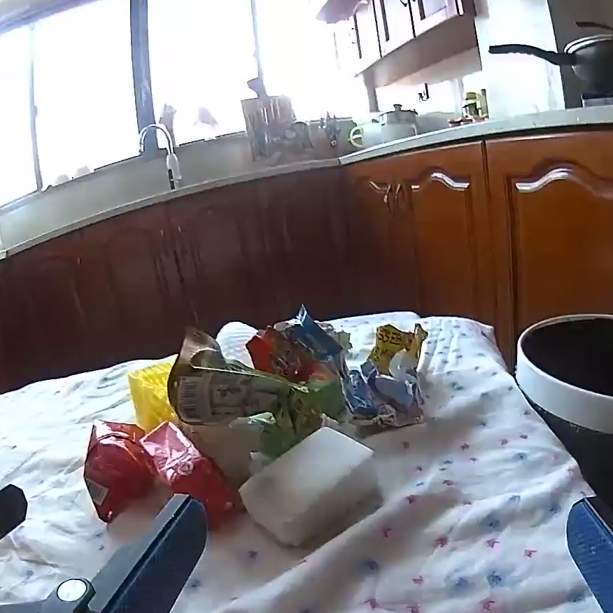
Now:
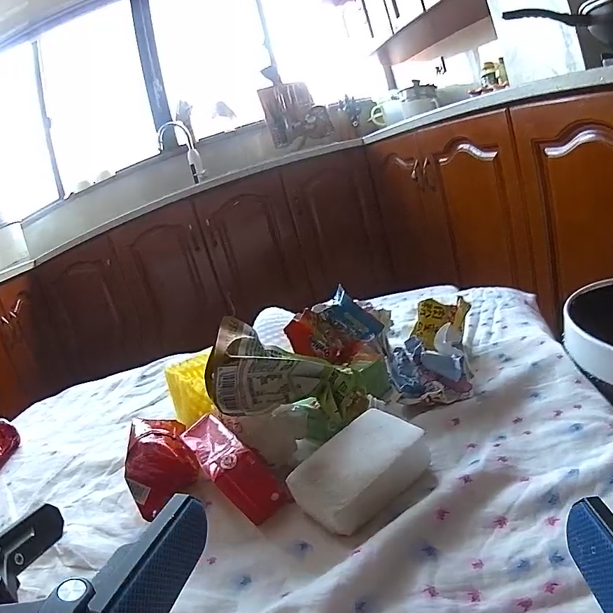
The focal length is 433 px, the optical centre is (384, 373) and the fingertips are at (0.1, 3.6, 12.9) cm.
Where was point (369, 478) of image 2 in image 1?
[318, 493]
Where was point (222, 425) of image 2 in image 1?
[181, 433]
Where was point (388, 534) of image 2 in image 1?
[333, 548]
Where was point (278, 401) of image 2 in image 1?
[236, 414]
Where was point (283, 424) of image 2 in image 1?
[239, 436]
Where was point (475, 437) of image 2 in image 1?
[423, 461]
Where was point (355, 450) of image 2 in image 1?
[306, 466]
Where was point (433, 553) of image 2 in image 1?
[375, 567]
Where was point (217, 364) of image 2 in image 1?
[181, 373]
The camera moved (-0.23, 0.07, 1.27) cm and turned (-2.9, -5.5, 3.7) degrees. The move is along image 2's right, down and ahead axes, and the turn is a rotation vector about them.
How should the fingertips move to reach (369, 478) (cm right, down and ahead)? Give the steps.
Same point in image 1: (318, 493)
Lens distortion: small
With the camera's turn undone = (318, 493) rotated by (2.9, 5.5, -3.7) degrees = (368, 471)
Parallax in y = 471 - 478 = -7 px, too small to triangulate
Depth ≈ 23.5 cm
Right of the camera = (x - centre x) × depth / focal length = (369 - 384) × 23.5 / 433 = -0.8 cm
Down from the camera = (y - centre y) × depth / focal length = (478 - 373) × 23.5 / 433 = 5.7 cm
Offset = (right, down, depth) - fingertips = (-0.8, 5.7, 23.5) - (0.1, 3.6, 12.9) = (-0.9, 2.1, 10.6) cm
Between the fingers? no
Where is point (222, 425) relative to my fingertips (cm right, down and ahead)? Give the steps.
Same point in image 1: (181, 433)
Lens distortion: too large to triangulate
Depth ≈ 28.6 cm
Right of the camera ≈ -11.3 cm
Down from the camera ≈ 3.6 cm
Offset = (right, down, depth) - fingertips = (-11.3, 3.6, 28.6) - (0.1, 3.6, 12.9) = (-11.4, 0.0, 15.7) cm
Between the fingers? no
